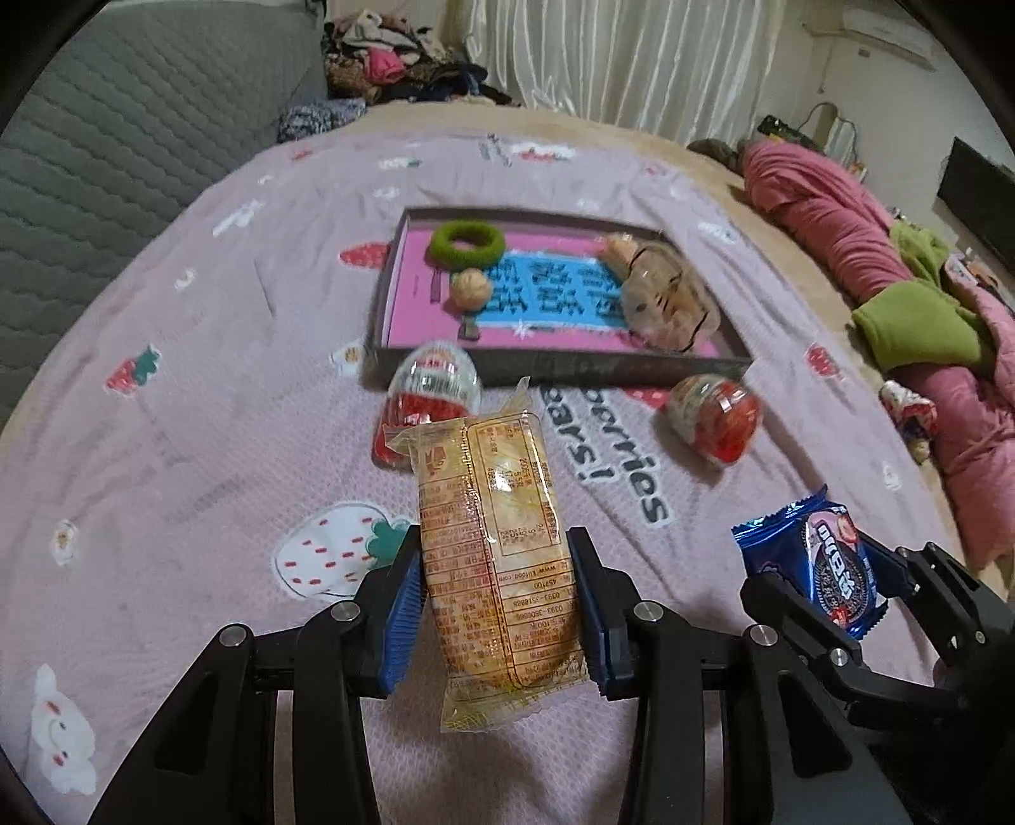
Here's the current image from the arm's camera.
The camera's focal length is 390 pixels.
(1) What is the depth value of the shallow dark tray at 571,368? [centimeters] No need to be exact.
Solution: 27 centimeters
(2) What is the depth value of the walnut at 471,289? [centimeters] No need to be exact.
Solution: 29 centimeters
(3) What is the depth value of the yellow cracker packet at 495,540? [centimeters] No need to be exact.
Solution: 10 centimeters
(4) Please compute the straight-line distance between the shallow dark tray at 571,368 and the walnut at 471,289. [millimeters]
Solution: 101 millimeters
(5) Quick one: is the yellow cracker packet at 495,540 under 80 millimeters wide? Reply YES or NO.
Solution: YES
